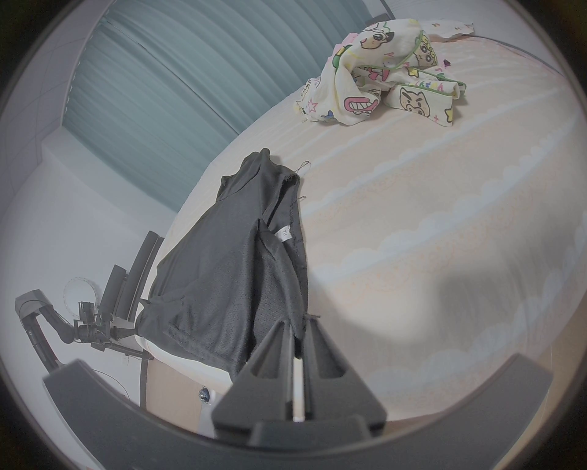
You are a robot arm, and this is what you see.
Could you estimate how far the spot at 310,126 is from the camera? Round it. Answer: 29 cm.
Give me the range from the camera to the spot at 161,220. Round it. Answer: 189 cm.
how far is it the spot at 161,220 to the spot at 243,325
Round it. Answer: 260 cm.
I'd like to know the distance between the spot at 150,261 and the spot at 203,366. Round it. Answer: 215 cm.
Estimate the camera's range to the spot at 211,130. Round it. Answer: 133 cm.
